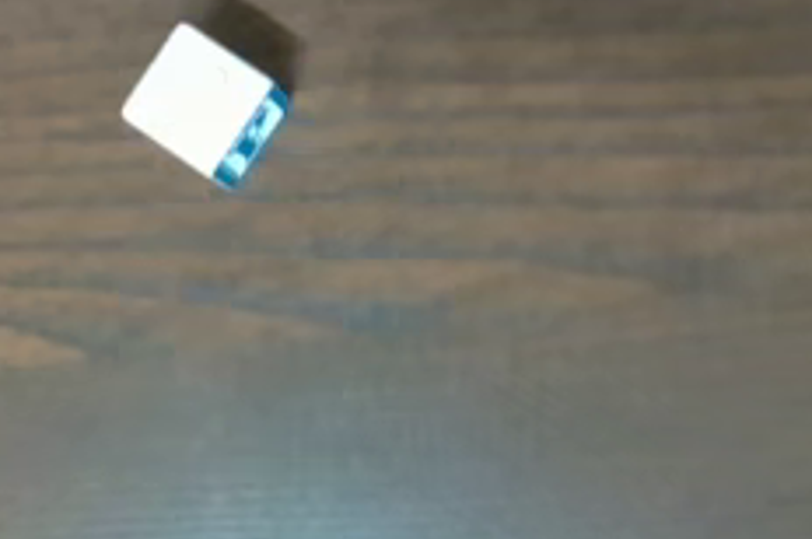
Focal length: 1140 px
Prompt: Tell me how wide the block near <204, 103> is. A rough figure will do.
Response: ~37 mm

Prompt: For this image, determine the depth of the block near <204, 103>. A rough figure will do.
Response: ~296 mm

